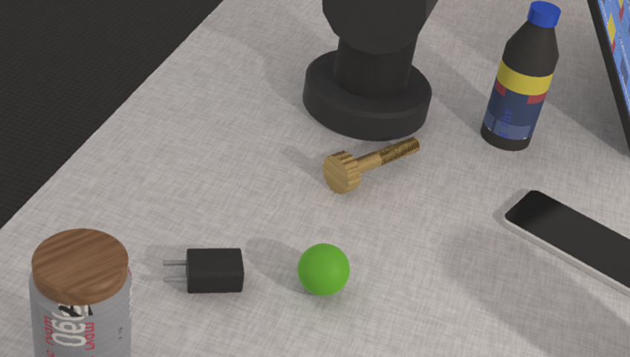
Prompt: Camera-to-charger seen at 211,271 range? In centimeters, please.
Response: Around 71.9 cm.

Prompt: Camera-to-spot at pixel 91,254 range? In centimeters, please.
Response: Around 58.9 cm.

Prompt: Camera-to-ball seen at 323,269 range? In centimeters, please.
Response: Around 72.1 cm.

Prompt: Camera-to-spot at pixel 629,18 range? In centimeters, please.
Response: Around 103.4 cm.

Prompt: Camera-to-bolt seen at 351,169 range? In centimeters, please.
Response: Around 83.6 cm.

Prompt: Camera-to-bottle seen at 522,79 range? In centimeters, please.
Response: Around 90.4 cm.

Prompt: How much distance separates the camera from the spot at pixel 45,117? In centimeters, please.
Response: Looks like 208.8 cm.

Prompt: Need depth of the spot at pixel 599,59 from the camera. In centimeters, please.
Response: 114.6 cm from the camera.

